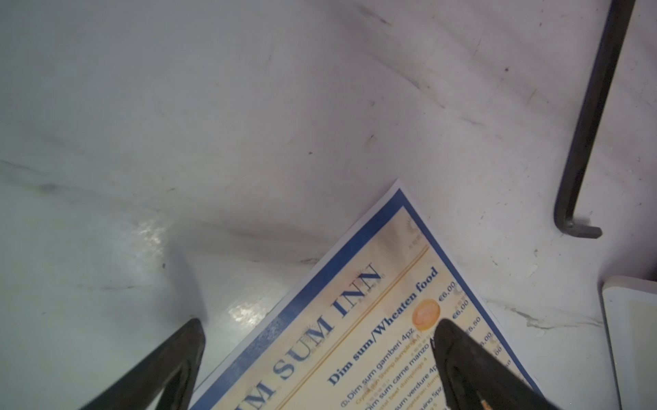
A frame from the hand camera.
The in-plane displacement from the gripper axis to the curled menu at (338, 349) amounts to 0.8 centimetres right and 3.3 centimetres down.
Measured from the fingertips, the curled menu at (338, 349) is 3.7 centimetres away.
